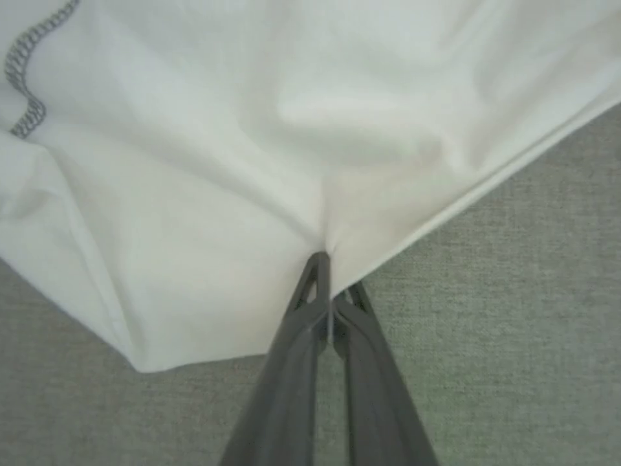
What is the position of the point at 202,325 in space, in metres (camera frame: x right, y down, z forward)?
(-0.035, 0.031, 0.106)

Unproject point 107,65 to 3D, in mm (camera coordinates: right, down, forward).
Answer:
(-66, -55, 102)

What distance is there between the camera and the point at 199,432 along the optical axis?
0.350 feet

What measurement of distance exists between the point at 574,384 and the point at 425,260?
6.2cm

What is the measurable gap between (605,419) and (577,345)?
2.6 centimetres

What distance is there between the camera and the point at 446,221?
4.12 inches

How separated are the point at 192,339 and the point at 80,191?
0.208 ft

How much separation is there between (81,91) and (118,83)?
14 mm

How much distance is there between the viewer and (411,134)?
0.100 m

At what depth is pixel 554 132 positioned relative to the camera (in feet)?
0.325

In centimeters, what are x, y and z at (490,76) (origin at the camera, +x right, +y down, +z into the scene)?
(5.9, -5.1, 10.1)

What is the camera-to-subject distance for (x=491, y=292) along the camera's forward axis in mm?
102

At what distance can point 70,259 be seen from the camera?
0.356 feet

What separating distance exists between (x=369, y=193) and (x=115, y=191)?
86mm

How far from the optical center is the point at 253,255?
0.106m

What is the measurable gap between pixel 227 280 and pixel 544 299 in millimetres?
104

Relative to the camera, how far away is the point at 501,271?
0.336 feet

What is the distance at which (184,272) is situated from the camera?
0.106 metres
